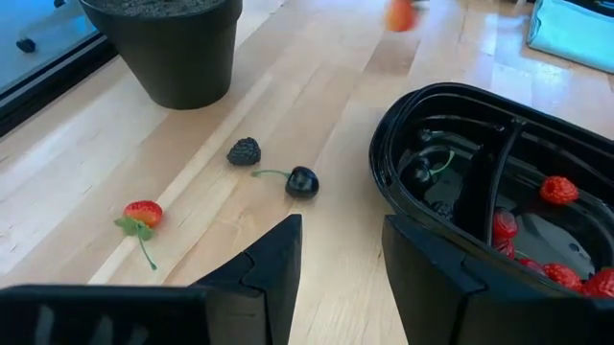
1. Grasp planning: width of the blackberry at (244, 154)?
2.5 cm.
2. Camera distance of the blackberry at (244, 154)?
24.8 cm.
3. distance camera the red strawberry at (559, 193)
25.4 cm.
